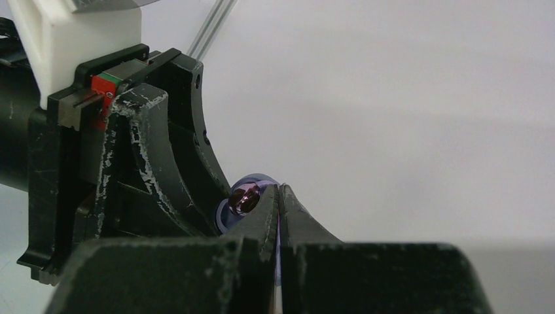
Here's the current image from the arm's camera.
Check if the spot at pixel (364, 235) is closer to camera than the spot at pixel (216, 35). yes
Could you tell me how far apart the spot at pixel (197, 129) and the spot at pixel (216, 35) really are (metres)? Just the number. 0.692
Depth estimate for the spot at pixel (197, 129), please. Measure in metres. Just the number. 0.149
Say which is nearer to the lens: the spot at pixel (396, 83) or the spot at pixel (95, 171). spot at pixel (95, 171)
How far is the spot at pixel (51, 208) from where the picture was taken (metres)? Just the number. 0.107
